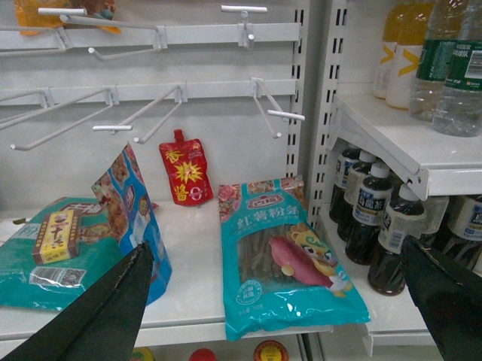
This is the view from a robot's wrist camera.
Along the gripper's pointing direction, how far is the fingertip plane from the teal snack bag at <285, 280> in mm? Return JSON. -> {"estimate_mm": 247}
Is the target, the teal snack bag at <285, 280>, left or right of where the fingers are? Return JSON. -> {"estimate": "right"}
